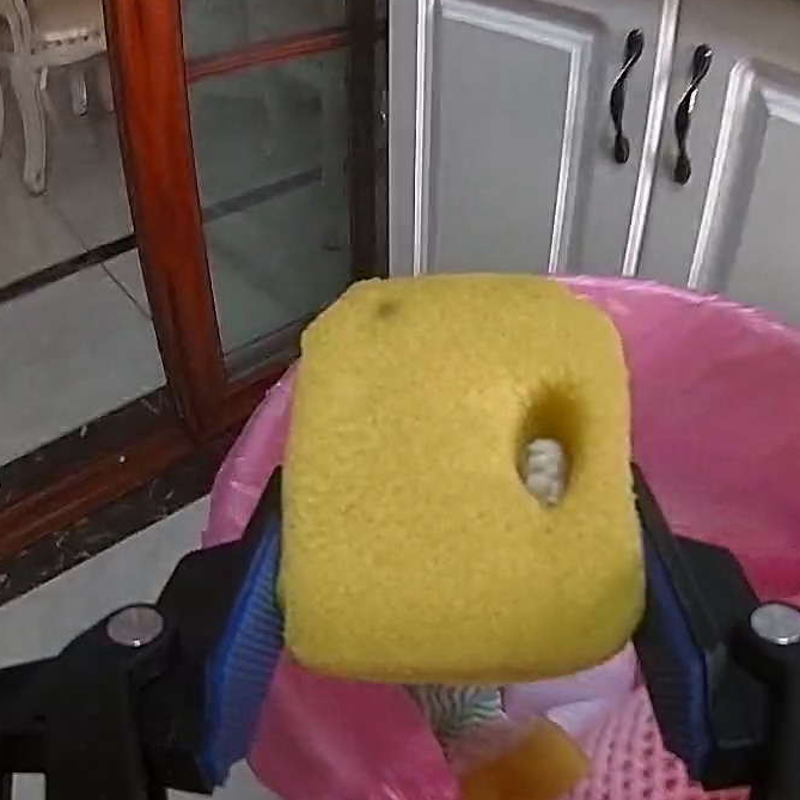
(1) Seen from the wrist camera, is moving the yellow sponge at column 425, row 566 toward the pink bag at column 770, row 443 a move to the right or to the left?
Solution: right
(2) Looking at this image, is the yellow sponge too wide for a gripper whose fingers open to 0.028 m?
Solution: Yep.
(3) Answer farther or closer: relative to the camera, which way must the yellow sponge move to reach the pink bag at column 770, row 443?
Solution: farther
